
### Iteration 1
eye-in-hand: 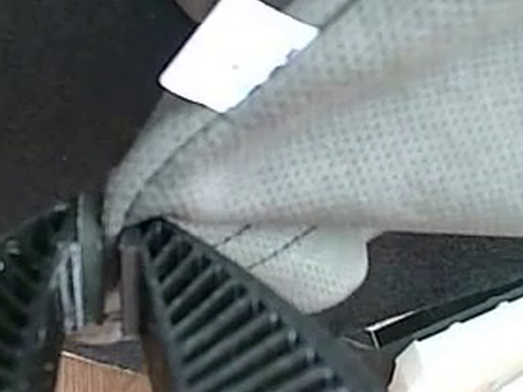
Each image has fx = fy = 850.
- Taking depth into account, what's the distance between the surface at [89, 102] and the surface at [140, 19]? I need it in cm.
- roughly 2.4 cm
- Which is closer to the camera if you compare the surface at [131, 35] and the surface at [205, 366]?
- the surface at [205, 366]

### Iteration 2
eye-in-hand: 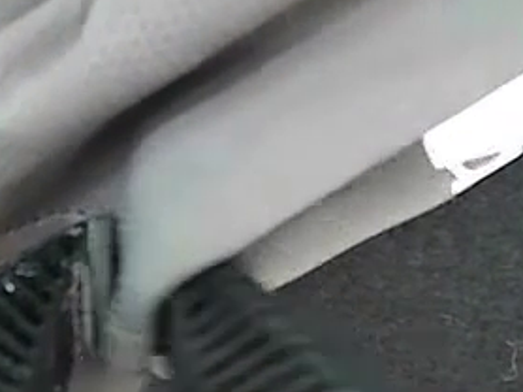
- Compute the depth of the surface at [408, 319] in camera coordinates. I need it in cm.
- roughly 16.4 cm
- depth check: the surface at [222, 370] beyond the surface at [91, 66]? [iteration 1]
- no
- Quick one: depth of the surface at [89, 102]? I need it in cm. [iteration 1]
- roughly 19.8 cm
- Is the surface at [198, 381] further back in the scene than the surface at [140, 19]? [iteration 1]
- no
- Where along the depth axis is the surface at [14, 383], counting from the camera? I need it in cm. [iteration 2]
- roughly 10.8 cm
